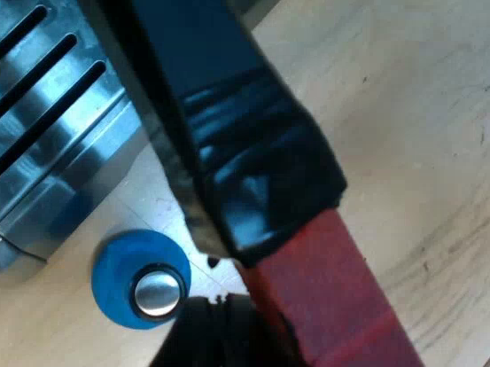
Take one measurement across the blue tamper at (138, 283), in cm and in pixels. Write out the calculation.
Physical size ≈ 4.8 cm
Opposite edges: (118, 323), (163, 235)
Size in the image = √((163 - 118)² + (323 - 235)²) = 99 px
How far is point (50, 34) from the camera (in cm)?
21.4
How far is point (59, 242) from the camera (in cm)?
24.4
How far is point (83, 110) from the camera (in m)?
0.22
